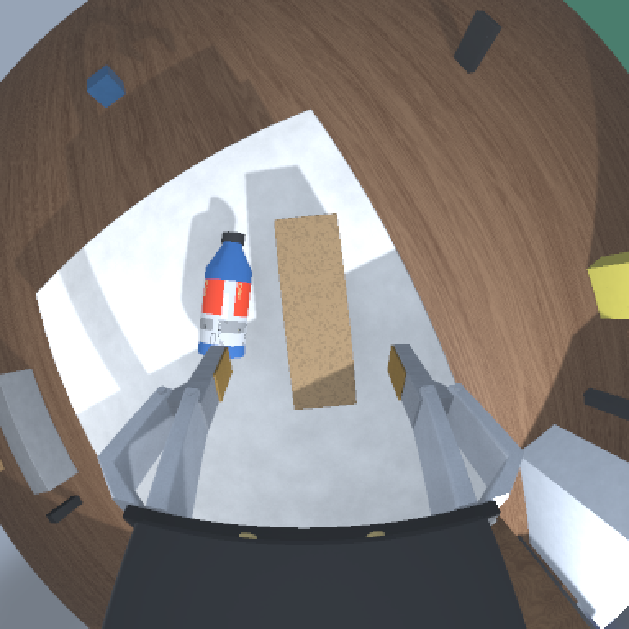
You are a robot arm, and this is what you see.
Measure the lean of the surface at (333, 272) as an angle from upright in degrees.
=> 90°
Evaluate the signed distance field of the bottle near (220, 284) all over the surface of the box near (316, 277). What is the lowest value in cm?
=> 4 centimetres
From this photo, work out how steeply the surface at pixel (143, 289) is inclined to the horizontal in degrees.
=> 0°
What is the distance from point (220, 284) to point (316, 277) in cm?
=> 11 centimetres
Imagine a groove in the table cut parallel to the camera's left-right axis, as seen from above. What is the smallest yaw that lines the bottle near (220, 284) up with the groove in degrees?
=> 84°
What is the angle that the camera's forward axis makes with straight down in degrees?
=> 2°
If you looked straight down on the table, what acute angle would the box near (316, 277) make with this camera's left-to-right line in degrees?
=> 84°
